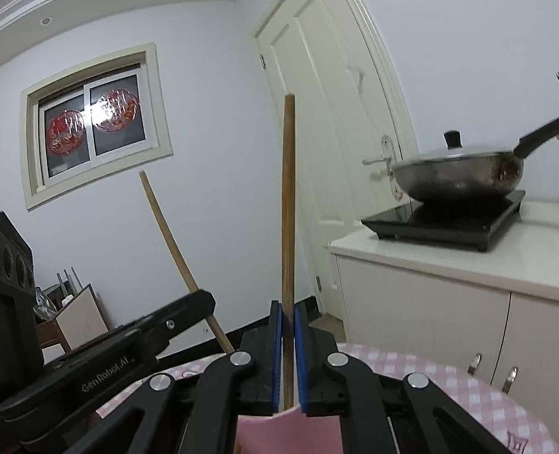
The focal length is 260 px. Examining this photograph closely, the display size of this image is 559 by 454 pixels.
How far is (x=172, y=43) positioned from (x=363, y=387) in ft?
6.41

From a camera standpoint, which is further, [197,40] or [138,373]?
[197,40]

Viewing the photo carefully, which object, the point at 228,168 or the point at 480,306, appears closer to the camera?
the point at 480,306

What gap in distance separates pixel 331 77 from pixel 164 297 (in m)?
1.46

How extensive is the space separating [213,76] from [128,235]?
43.65 inches

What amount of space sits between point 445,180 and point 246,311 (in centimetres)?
144.3

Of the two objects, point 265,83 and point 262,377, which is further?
point 265,83

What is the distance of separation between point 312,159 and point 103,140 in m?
1.29

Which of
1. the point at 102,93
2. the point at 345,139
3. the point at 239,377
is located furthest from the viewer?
the point at 102,93

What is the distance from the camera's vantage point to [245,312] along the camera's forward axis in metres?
1.58

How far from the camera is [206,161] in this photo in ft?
4.80

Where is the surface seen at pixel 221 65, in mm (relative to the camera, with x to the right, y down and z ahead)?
(-389, -1070, 1453)

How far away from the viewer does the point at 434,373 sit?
0.673 feet

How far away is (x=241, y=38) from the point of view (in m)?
1.49

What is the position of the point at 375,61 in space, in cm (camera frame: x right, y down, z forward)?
(34.8, -62.7, 78.1)

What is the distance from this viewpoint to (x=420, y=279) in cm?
35.3

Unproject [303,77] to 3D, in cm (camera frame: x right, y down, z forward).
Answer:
(11.9, -78.3, 119.7)

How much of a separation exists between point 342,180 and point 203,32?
1430mm

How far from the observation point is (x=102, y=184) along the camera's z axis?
1.23 meters

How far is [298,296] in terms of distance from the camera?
5.682 ft

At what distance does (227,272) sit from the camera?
1.53 metres

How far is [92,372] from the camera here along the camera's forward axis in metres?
0.06

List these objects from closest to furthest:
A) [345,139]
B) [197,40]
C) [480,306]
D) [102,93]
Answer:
[480,306] < [345,139] < [102,93] < [197,40]
